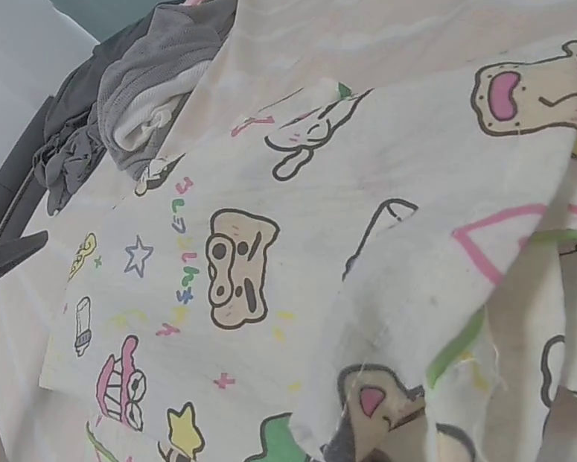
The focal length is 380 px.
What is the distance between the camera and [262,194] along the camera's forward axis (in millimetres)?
143

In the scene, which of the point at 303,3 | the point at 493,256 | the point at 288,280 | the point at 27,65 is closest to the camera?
the point at 493,256

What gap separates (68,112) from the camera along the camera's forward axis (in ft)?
2.270

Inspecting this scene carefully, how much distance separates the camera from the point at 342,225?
0.395ft

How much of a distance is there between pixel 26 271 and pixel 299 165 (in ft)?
2.270

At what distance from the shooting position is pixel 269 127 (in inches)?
6.15

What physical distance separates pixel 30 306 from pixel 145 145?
30.0 centimetres

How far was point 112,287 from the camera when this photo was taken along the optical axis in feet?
0.664

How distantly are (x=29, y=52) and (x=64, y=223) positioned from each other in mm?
2080

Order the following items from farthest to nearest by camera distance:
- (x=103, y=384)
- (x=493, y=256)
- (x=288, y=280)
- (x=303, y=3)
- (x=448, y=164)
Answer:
(x=303, y=3) > (x=103, y=384) > (x=288, y=280) > (x=448, y=164) > (x=493, y=256)

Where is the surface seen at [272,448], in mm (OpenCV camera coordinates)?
(-6, 63, 103)

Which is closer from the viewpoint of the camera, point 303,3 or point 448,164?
point 448,164

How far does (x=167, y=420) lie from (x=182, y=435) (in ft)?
0.036

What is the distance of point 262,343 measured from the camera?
0.424 ft

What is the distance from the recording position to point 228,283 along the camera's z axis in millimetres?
149

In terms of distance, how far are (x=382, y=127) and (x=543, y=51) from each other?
0.168 feet

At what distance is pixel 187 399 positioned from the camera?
130 mm

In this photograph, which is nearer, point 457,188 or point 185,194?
point 457,188

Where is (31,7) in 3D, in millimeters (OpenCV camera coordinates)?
(-1536, -1312, 1898)

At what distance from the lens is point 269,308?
0.133 meters

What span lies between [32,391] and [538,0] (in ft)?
1.771

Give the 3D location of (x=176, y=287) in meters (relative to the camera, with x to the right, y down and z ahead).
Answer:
(-0.050, 0.025, 0.170)

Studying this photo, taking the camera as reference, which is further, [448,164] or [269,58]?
[269,58]
